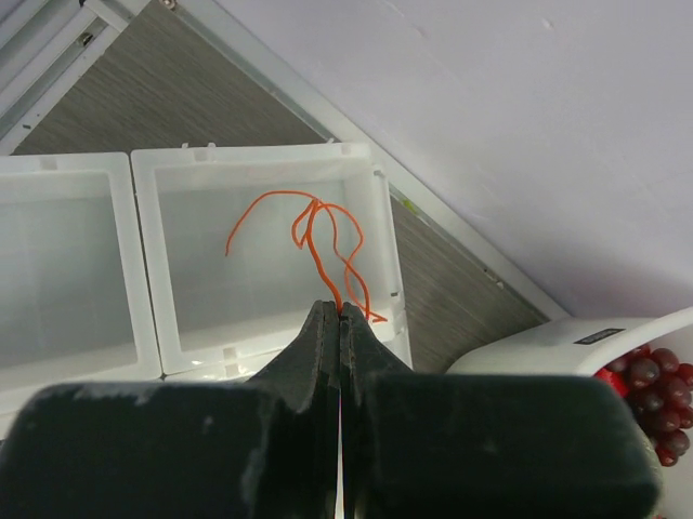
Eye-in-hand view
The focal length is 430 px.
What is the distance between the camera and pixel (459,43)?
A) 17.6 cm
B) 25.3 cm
B) 25.3 cm
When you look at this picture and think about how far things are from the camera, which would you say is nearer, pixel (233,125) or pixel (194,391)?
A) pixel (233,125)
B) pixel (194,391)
B) pixel (194,391)
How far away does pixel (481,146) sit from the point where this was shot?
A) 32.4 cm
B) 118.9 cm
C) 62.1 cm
A) 32.4 cm
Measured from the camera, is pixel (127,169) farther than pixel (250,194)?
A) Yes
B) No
B) No
